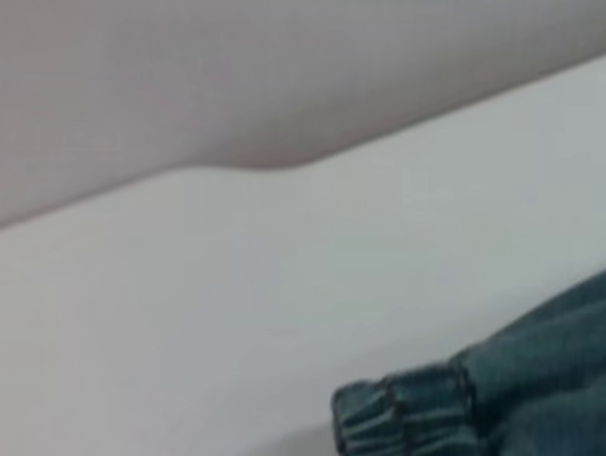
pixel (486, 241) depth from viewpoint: 14.8 in.
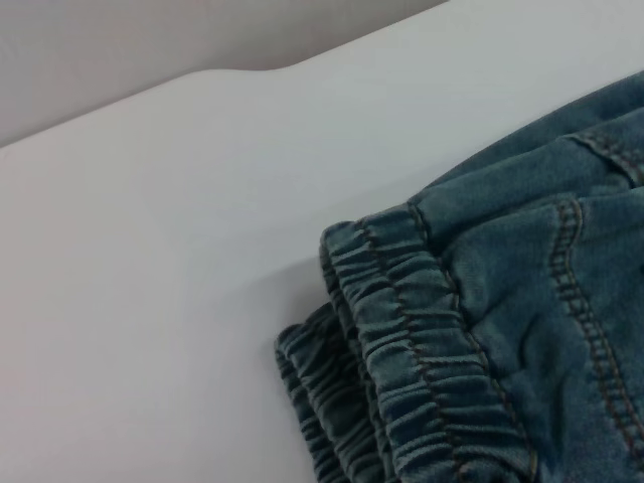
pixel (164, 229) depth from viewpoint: 12.8 in.
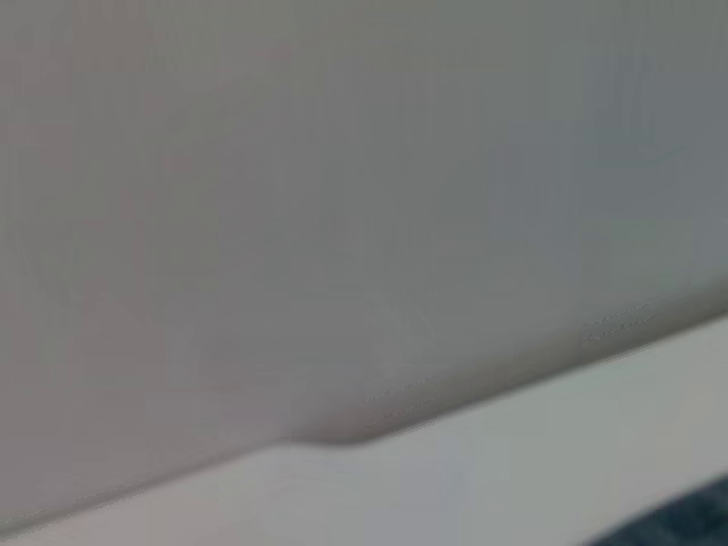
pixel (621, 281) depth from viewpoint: 18.6 in.
